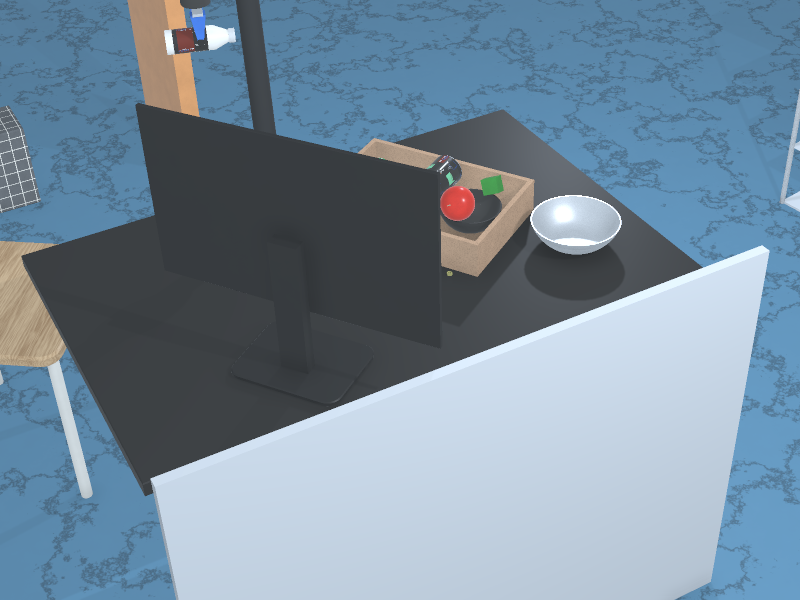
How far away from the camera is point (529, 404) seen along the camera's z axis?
7.272 ft

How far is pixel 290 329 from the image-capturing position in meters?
2.22

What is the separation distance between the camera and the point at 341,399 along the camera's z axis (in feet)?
7.27

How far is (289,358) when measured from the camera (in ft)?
7.42

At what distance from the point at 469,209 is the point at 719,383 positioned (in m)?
0.59

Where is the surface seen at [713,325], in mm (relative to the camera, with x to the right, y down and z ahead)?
(576, 47, 2353)

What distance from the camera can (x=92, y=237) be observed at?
8.667 feet

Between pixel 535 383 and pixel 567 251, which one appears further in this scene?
pixel 567 251

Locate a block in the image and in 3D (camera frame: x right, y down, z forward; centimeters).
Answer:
[492, 185], at (18.8, -23.2, 259.8)

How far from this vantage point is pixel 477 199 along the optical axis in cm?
265.2

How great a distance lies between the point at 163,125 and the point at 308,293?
37.0 cm

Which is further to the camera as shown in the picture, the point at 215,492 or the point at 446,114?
the point at 446,114

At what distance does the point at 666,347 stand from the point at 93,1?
3834 millimetres

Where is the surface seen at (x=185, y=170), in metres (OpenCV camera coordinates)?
(-0.360, -0.217, 2.147)

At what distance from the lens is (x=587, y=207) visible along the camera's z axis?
8.561 feet

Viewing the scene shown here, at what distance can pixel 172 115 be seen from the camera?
82.18 inches

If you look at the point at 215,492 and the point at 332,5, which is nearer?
the point at 215,492

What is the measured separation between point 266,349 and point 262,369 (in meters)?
0.06
